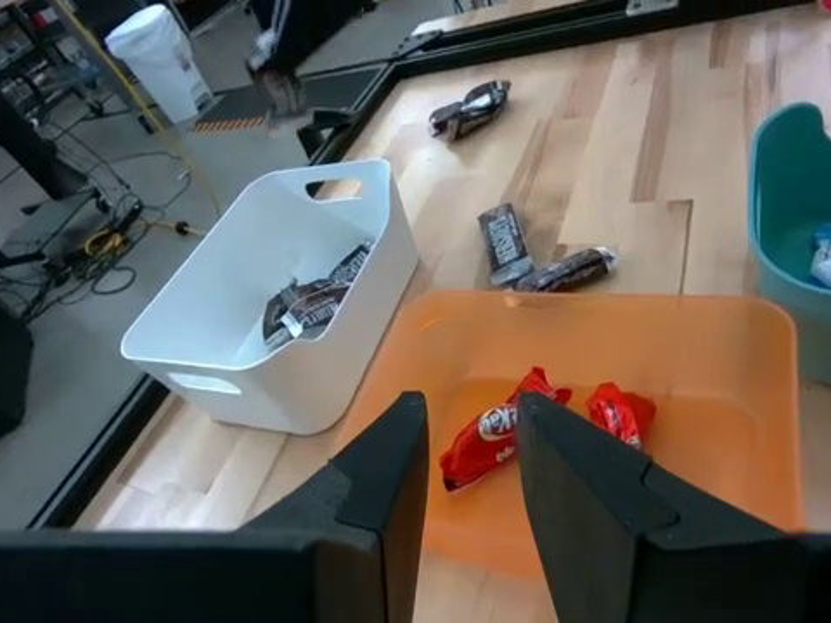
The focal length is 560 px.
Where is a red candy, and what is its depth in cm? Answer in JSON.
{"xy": [622, 412], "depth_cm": 26.7}
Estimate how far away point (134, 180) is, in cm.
339.7
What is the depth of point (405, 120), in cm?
62.8
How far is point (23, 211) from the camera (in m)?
3.47
